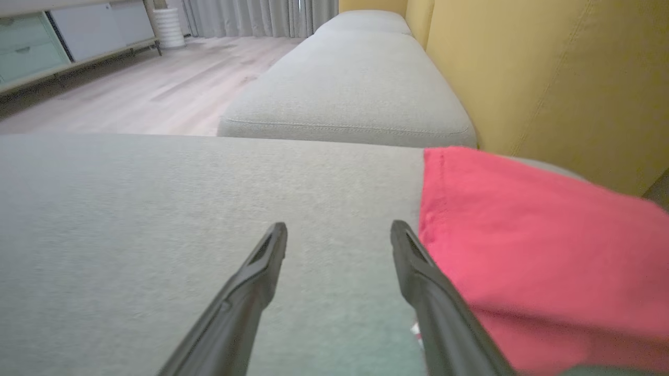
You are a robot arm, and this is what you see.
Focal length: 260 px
Give me the depth of the point at (349, 150). (Unit: m) Format: JSON
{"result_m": 0.35}
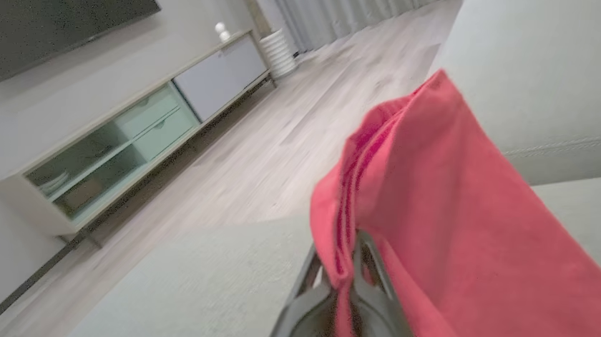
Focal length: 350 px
Give me the depth of the point at (531, 275). (Unit: m) Format: JSON
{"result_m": 0.13}
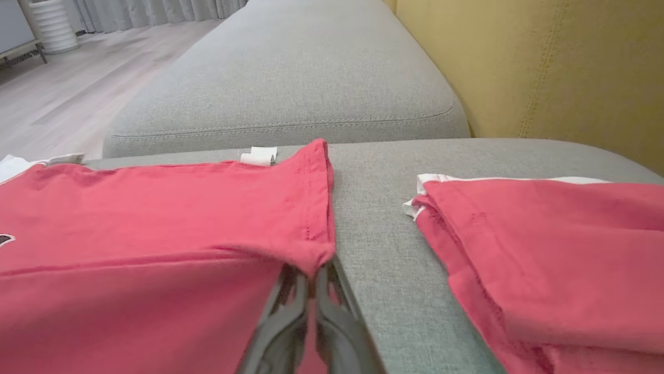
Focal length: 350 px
Give me the depth of the point at (147, 148). (Unit: m) Format: JSON
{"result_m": 0.48}
